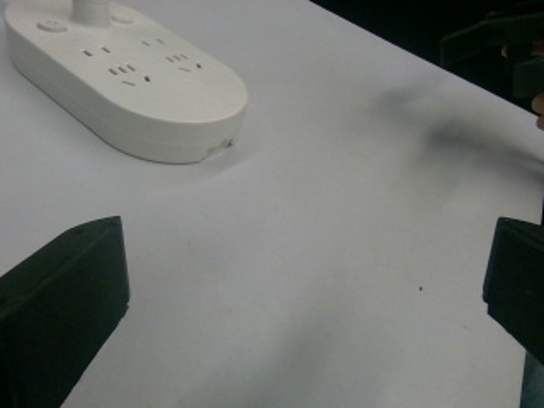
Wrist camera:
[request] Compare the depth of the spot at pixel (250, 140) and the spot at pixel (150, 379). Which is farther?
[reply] The spot at pixel (250, 140).
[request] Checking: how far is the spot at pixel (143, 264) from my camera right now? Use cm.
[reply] 16.9 cm.
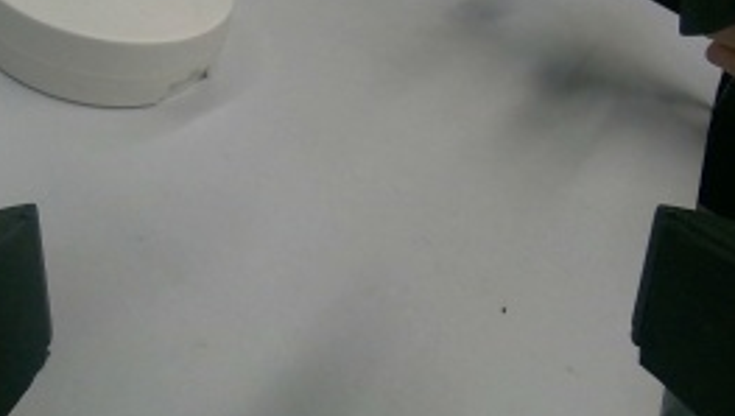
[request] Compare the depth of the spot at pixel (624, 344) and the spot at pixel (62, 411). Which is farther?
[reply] The spot at pixel (624, 344).
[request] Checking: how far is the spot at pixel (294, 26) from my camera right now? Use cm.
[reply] 30.0 cm.
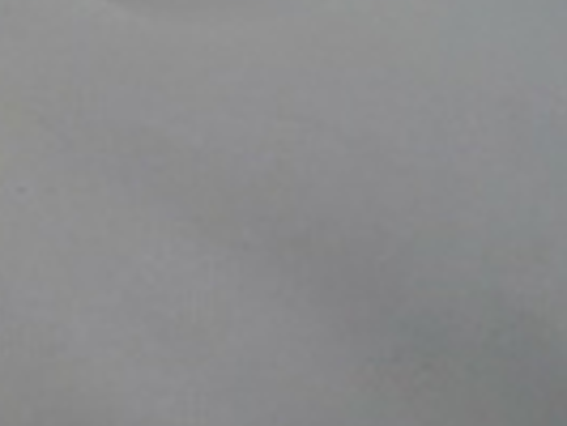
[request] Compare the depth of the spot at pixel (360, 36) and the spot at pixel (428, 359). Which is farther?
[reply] The spot at pixel (360, 36).
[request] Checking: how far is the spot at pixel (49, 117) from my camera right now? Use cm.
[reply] 23.5 cm.
